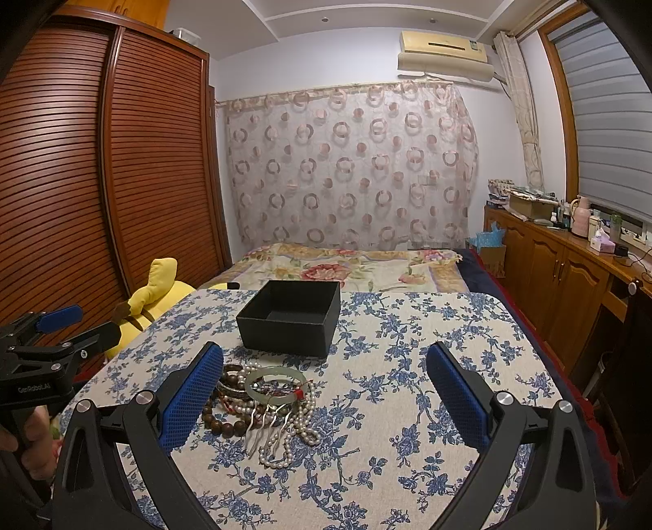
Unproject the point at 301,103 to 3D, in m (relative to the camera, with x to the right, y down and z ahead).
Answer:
(-0.210, -1.526, 1.855)

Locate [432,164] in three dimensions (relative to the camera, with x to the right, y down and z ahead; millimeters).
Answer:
(927, -945, 1865)

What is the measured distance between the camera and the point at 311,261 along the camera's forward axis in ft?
4.888

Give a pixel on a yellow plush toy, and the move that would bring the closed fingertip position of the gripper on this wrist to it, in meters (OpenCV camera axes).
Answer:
[155,294], offset (-0.524, 0.022, 0.515)

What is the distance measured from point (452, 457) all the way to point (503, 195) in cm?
218.7

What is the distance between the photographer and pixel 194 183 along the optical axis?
1.168 metres

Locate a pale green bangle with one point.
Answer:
(275, 381)

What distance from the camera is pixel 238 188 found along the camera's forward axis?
2.240 m

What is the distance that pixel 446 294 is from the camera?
448 millimetres

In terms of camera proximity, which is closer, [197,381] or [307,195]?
[197,381]

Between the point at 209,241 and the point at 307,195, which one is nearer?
the point at 209,241

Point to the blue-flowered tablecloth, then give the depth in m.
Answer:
(407, 367), 0.293 m

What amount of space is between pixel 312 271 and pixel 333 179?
1.101 m

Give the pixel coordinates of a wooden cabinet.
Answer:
[570, 261]

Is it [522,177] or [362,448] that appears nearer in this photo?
[362,448]

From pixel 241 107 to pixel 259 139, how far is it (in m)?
0.423

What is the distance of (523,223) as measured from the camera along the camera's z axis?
130.6cm

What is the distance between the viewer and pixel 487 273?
3.653 feet

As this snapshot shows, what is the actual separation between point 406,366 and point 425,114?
7.205ft

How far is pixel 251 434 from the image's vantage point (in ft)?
0.709

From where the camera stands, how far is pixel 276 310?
0.445 metres
